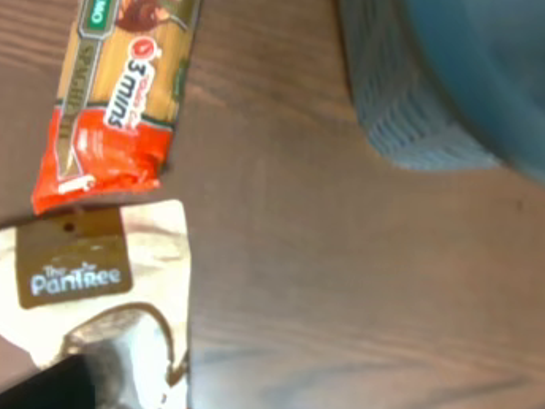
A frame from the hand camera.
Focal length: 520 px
Prompt: Who is nearer to the camera, the point at [278, 214] or the point at [393, 113]? Reply in plain English.
Response: Should be the point at [393, 113].

Prompt: Point to the pasta, then give the depth in mm.
Response: [125, 59], 374 mm

Prompt: Give me the range from the camera to the point at [135, 341]. Give it in mm. Reply in plain English.
Response: Estimated at 379 mm.

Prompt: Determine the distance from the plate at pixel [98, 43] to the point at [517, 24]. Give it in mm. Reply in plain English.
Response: I don't see any plate in this image.

